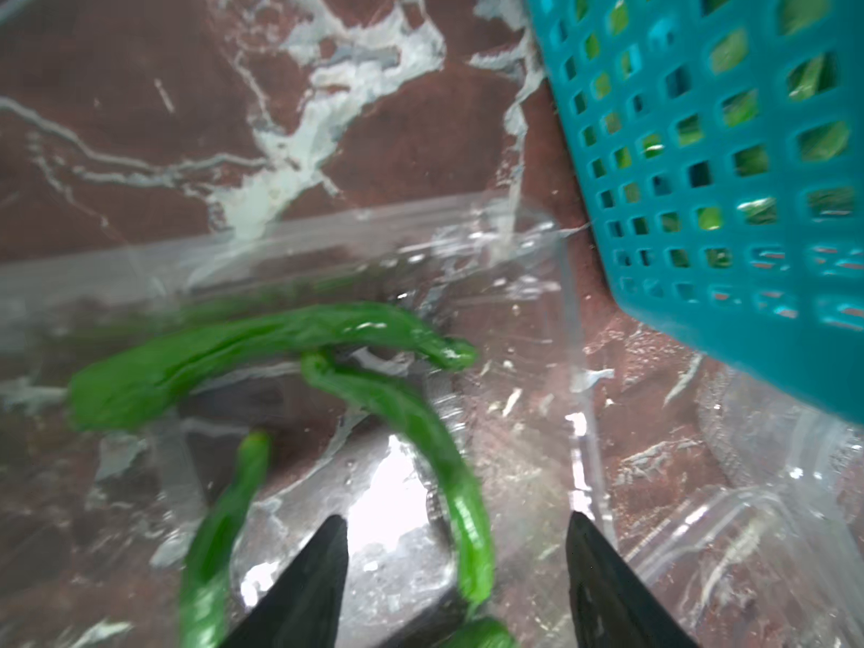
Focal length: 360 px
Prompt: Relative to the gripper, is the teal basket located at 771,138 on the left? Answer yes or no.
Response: no

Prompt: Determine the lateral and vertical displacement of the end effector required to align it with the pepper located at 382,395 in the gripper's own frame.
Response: 24 mm to the left, 15 mm up

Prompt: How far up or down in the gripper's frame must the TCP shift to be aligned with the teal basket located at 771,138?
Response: 86 mm up

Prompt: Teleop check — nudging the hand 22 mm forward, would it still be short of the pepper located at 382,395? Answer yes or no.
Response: yes

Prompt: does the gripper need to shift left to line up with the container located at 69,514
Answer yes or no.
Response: yes

